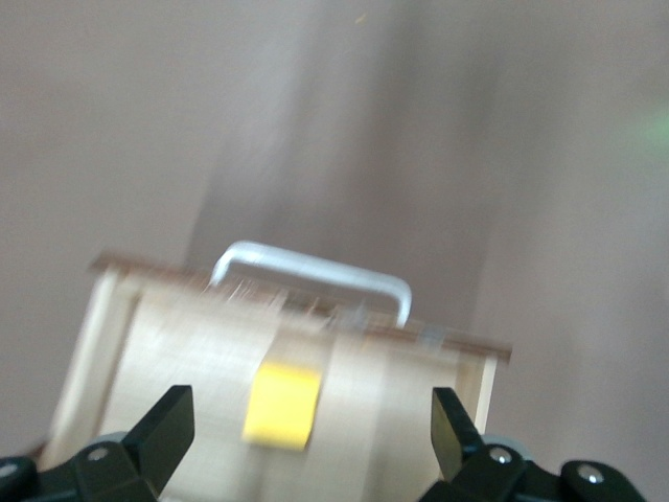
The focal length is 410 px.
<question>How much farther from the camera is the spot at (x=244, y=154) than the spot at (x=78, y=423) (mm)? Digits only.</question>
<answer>197</answer>
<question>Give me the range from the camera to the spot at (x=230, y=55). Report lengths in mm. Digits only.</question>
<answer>499</answer>
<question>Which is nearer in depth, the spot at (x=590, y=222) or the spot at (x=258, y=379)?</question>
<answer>spot at (x=258, y=379)</answer>
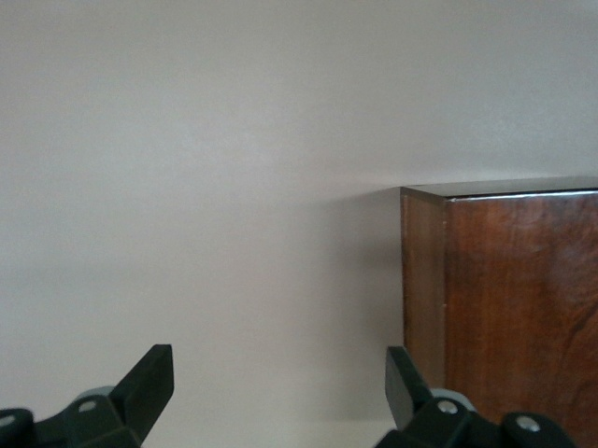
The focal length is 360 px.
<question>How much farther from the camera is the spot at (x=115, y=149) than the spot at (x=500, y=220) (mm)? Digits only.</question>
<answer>222</answer>
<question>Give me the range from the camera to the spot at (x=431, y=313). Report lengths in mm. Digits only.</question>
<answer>427</answer>
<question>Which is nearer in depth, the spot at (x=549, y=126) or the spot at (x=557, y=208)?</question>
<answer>spot at (x=557, y=208)</answer>
